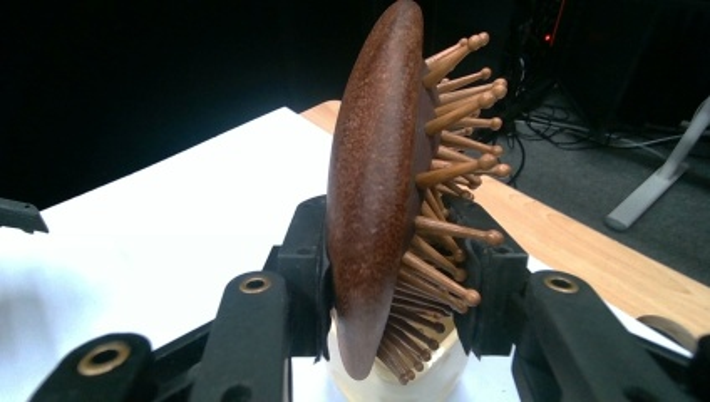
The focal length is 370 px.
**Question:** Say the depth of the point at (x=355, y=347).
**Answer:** 8.2 centimetres

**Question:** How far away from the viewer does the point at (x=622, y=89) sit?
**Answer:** 127.8 centimetres

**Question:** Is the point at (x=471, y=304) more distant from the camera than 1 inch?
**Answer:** yep

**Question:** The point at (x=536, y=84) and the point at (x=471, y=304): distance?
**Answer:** 199.8 centimetres

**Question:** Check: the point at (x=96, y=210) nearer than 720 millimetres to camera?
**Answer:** yep

